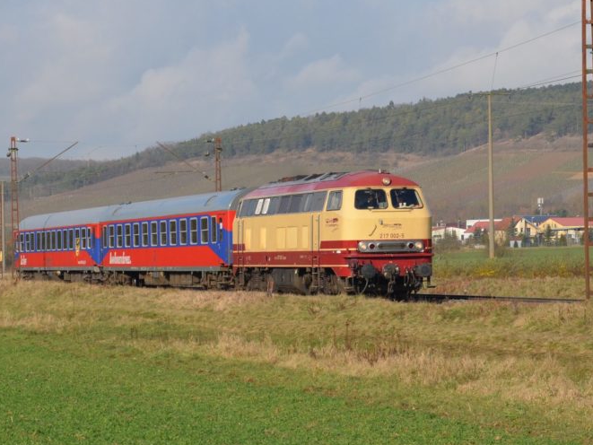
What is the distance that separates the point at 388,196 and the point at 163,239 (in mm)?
16574

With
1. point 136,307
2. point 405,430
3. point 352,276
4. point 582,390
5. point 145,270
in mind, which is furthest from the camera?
point 145,270

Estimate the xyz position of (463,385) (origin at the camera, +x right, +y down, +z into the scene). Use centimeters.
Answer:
(304, 296, 1865)

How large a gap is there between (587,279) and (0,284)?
3981 cm

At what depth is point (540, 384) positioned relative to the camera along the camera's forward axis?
1781 cm

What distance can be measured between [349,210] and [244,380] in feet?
44.0

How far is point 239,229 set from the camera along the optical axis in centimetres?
3960

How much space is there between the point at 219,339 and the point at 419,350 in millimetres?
5503

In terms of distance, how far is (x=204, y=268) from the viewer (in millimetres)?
43086

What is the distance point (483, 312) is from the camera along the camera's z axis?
1133 inches

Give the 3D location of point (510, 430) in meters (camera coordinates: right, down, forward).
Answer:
(3.12, 3.02, 14.91)

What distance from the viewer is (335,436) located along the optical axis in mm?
14228

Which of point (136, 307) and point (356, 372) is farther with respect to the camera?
point (136, 307)

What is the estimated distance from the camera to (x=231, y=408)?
16.7 meters

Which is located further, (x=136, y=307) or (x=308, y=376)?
(x=136, y=307)

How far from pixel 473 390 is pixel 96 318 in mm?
21201

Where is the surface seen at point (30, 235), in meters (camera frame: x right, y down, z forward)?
(-17.86, 0.87, 68.09)

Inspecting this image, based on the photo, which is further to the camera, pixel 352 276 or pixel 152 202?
pixel 152 202

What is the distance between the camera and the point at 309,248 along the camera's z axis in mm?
34898

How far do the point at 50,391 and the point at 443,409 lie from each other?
7196mm

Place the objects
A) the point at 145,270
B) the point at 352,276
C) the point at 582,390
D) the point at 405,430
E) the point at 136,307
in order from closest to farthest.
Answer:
the point at 405,430
the point at 582,390
the point at 352,276
the point at 136,307
the point at 145,270

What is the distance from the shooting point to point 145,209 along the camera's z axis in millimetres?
50344

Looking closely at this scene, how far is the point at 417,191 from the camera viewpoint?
34504 mm
